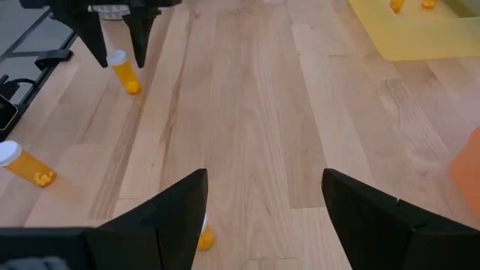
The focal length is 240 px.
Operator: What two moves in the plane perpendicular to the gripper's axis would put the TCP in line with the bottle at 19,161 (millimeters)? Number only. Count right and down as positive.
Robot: [-235, 53]
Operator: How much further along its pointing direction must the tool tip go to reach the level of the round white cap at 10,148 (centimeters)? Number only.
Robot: 12.2
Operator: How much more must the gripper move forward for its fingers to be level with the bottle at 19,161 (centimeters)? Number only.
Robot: 12.2
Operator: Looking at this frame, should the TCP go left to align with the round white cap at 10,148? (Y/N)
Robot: Y
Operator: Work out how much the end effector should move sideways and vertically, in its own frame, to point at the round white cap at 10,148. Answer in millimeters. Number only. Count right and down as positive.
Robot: [-238, 39]
